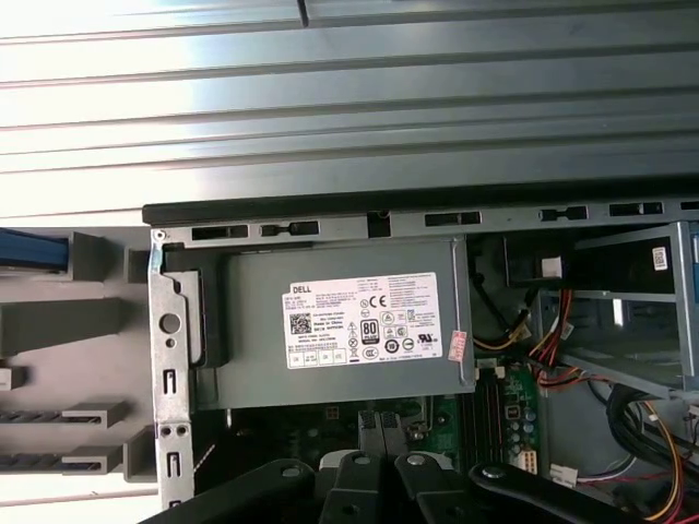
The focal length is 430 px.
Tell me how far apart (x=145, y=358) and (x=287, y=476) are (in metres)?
0.305

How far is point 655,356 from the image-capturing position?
32.0cm

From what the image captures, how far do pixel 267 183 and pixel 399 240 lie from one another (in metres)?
0.196

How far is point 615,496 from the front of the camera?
0.366 metres

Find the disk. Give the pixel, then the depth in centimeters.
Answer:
(31, 249), 29.2 centimeters

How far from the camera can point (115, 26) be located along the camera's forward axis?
1.242ft

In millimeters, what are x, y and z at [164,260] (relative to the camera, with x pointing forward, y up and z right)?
(202, 4, -87)

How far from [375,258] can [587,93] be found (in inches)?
11.94

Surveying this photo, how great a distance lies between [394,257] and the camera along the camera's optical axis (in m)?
0.217

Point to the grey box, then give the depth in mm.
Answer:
(253, 329), 214 mm

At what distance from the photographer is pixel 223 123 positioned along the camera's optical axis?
0.377 m

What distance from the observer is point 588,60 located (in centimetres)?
38.6

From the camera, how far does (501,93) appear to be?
1.257 ft

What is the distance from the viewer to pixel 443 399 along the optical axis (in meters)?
0.351

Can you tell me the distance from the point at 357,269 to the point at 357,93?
0.742ft

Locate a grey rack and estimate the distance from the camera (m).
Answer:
(67, 321), 0.292 m

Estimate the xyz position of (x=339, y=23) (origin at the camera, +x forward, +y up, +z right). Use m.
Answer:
(0.383, 0.218, -0.009)

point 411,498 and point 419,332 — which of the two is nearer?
point 411,498

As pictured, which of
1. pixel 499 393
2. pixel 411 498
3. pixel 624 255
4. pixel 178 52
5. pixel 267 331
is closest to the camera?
pixel 411 498

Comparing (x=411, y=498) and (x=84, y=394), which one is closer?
(x=411, y=498)
